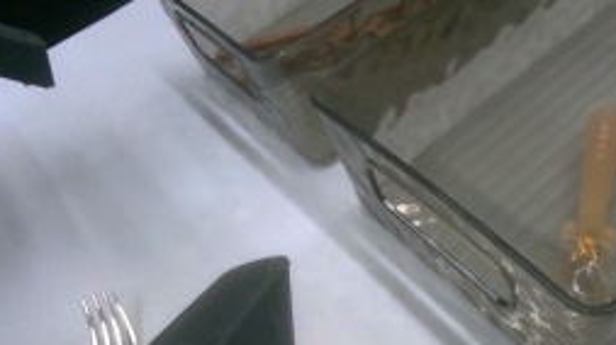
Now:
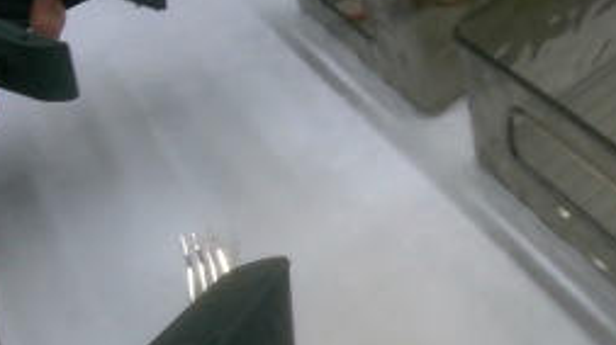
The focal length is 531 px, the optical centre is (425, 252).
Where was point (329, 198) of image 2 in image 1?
[228, 251]
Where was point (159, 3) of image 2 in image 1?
[49, 82]
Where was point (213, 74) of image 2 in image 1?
[121, 140]
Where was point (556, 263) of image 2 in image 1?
[433, 296]
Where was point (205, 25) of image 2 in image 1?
[115, 94]
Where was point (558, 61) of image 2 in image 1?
[429, 110]
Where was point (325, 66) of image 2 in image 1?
[226, 126]
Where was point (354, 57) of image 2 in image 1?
[253, 115]
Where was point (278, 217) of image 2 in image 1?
[180, 273]
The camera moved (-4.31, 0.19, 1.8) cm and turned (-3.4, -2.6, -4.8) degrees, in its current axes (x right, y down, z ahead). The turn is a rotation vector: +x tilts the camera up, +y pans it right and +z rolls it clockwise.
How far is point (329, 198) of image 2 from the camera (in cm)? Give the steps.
Same point in image 1: (228, 251)
Lens distortion: small
Corrected for the turn = (228, 251) rotated by (3.4, 2.6, 4.8) degrees = (257, 204)
Disparity in x = 257 - 329 = -72 px
Pixels from centre = 257 - 425 = -168 px
Depth = (focal length * move right - pixels from centre * move ahead) / disparity = (531 * (-4.31) - (-168) * 1.8) / (-72) = (-2288.61 - (-302.4)) / (-72) = -1986.21 / (-72) = 27.6 cm
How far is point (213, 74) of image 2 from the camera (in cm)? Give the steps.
Same point in image 1: (121, 140)
Lens distortion: small
Corrected for the turn = (121, 140) rotated by (3.4, 2.6, 4.8) degrees = (159, 86)
Disparity in x = 159 - 213 = -54 px
Pixels from centre = 159 - 425 = -266 px
Depth = (focal length * move right - pixels from centre * move ahead) / disparity = (531 * (-4.31) - (-266) * 1.8) / (-54) = (-2288.61 - (-478.8)) / (-54) = -1809.81 / (-54) = 33.5 cm
